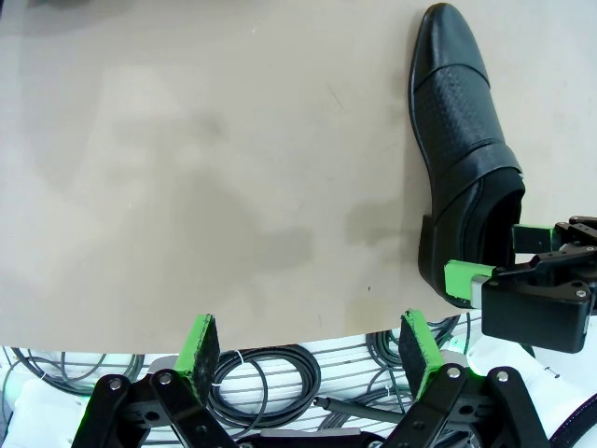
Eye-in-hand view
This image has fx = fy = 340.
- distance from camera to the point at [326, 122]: 0.27 meters.
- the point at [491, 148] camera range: 0.22 meters.
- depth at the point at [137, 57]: 0.22 meters.
